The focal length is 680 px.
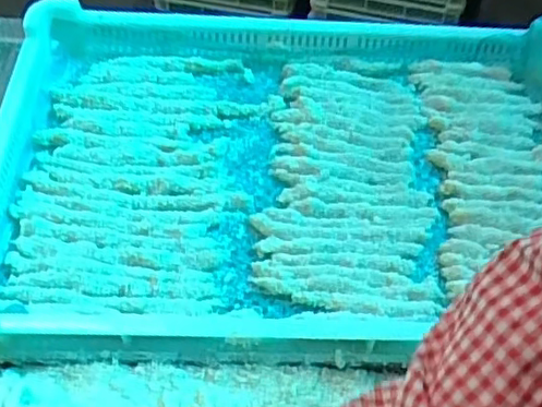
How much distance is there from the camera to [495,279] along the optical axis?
15.00 inches

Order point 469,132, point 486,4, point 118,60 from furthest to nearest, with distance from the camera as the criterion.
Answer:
point 486,4, point 118,60, point 469,132

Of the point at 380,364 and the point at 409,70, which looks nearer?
the point at 380,364

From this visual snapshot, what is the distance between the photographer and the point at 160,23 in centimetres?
85.0

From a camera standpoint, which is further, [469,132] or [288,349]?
[469,132]

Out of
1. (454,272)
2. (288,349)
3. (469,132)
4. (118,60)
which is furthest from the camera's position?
(118,60)

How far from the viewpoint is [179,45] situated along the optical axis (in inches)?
32.00

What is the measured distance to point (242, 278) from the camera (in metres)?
0.585

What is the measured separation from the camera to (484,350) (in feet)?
1.183

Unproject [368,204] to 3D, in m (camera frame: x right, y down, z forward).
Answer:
(0.091, 0.002, 0.639)

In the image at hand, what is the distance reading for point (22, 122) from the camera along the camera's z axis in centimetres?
70.3

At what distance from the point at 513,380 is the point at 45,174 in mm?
483

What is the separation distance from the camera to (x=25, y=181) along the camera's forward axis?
657mm

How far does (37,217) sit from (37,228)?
0.012m

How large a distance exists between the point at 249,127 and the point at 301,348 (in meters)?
0.287

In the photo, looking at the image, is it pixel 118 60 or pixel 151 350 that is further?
pixel 118 60

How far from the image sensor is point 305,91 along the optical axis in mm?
756

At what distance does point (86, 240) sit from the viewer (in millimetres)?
604

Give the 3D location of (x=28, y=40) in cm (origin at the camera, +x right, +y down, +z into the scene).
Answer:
(-27.0, -17.9, 78.5)

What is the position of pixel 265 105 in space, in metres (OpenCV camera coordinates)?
(-0.005, -0.104, 0.743)

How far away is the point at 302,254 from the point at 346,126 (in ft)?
0.596

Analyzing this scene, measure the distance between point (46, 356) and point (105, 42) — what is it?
424mm

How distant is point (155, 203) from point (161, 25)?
30.2 centimetres
